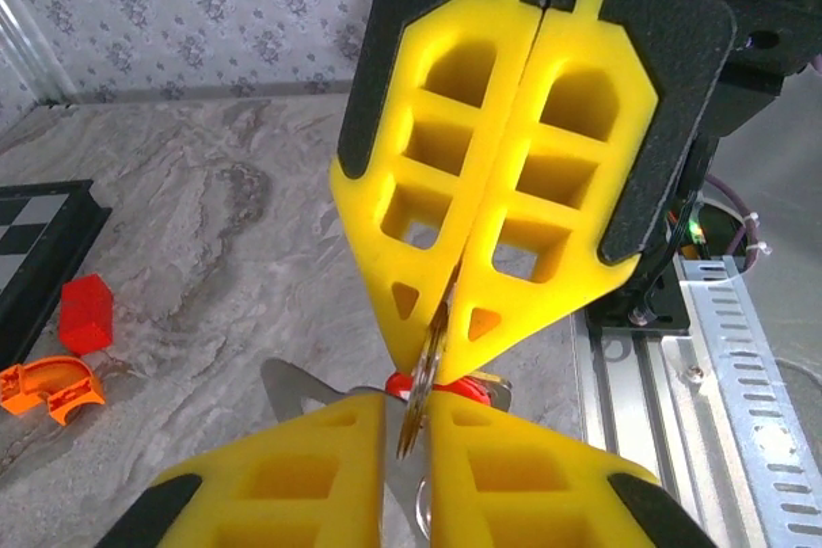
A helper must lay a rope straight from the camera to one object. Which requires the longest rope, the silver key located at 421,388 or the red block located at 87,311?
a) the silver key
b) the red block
b)

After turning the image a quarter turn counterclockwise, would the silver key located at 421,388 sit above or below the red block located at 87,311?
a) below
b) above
b)

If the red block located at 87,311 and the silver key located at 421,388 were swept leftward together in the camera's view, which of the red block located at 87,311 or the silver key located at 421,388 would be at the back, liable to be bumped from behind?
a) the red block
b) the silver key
b)

